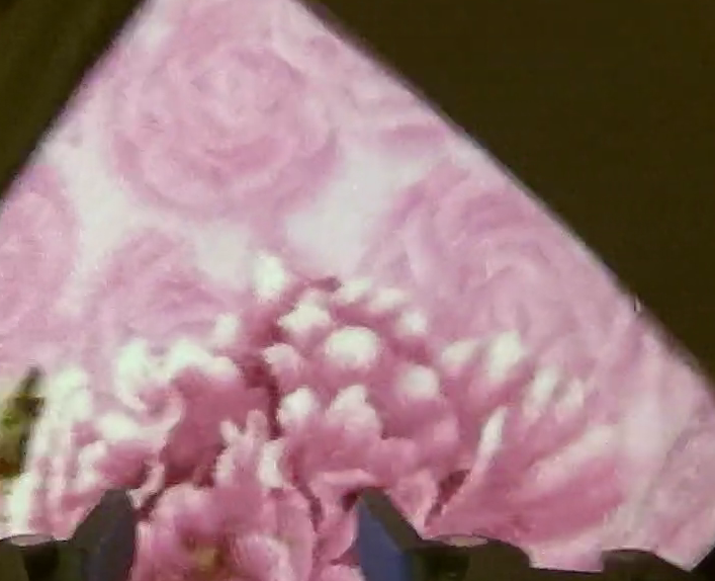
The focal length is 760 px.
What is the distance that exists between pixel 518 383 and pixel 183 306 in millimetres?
134

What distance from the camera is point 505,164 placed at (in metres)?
0.29

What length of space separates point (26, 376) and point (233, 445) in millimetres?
102

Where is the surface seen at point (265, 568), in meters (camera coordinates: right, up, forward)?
(-0.031, -0.099, 0.254)

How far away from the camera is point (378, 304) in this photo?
0.924 feet

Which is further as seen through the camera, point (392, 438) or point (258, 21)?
point (258, 21)

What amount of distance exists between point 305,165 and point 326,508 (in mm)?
138

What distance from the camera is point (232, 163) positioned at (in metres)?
0.32

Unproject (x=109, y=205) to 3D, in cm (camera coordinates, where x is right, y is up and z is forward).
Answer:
(-11.0, 3.9, 32.3)

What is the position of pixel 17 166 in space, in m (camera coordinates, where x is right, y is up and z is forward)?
(-0.166, 0.063, 0.343)

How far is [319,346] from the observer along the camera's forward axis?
0.920ft

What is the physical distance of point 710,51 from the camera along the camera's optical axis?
0.934ft

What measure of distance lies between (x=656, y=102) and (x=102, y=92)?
25.6 centimetres

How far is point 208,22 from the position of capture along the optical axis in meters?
0.35

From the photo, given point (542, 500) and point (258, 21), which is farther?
point (258, 21)

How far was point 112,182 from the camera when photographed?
1.074 ft

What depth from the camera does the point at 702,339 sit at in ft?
0.81

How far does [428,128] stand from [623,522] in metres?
0.17

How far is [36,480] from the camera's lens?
0.28 meters

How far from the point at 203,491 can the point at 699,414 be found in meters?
0.18
